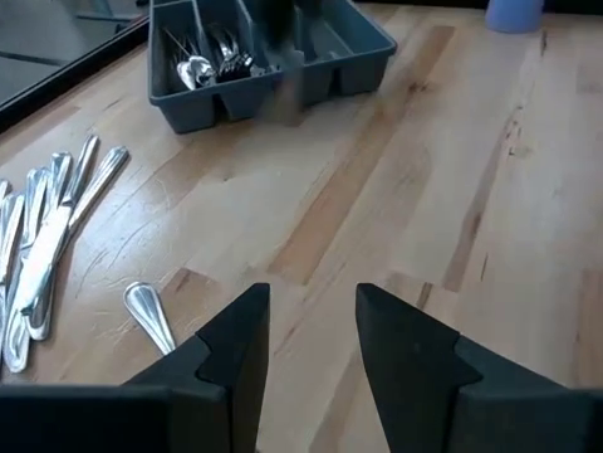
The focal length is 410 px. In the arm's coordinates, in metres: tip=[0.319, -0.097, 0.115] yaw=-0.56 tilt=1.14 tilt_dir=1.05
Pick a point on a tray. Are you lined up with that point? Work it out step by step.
Tray: at (261, 57)
Where the gripper would land if lowered vertically: (321, 449)
Error right in the picture ≈ -0.035 m
Error up in the picture ≈ 0.416 m
Picture right, in the arm's axes = (cos(yaw), sin(yaw)) = (cos(-0.56), sin(-0.56)) = (0.847, -0.531)
Picture up, in the arm's axes = (-sin(yaw), cos(yaw)) = (0.531, 0.847)
Move = error right * picture right + error up * picture up = -0.035 * (0.847, -0.531) + 0.416 * (0.531, 0.847) = (0.191, 0.371) m
Goal = tip + move = (0.319, -0.097) + (0.191, 0.371) = (0.510, 0.274) m
Distance to move = sqrt(0.191^2 + 0.371^2) = 0.417 m
Lined up (within 0.02 m)? 0.417 >= 0.02, so no
